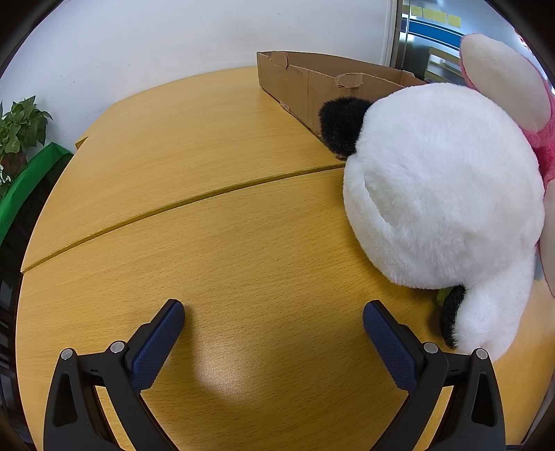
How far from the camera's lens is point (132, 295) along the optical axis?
0.382 feet

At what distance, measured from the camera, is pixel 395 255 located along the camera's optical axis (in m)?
0.095

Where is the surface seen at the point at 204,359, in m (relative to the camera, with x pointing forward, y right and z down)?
(0.097, -0.038, 0.065)

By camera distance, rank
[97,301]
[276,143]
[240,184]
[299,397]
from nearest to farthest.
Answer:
1. [299,397]
2. [97,301]
3. [240,184]
4. [276,143]

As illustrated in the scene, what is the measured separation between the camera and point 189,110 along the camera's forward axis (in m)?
0.304

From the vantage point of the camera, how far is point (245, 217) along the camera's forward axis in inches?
6.12

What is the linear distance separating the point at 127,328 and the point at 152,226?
8.2 centimetres

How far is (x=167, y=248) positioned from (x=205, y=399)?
0.337ft

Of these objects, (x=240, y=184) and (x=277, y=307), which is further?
(x=240, y=184)

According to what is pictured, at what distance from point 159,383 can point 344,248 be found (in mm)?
145

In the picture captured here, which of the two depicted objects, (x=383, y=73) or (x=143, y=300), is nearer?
(x=143, y=300)

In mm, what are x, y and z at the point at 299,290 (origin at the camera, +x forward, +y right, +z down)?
(122, 15, 30)

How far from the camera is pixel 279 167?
18.9cm

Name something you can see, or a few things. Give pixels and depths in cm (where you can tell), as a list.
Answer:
- shallow cardboard box (312, 83): 19.2 cm
- pink plush (513, 87)
- wooden table (208, 208): 16.0 cm
- potted plant (21, 139)

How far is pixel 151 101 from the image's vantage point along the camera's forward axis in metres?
0.400

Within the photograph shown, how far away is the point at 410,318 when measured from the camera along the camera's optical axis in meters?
0.108

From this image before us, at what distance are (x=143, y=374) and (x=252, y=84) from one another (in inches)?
21.63

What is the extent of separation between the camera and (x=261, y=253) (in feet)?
0.450
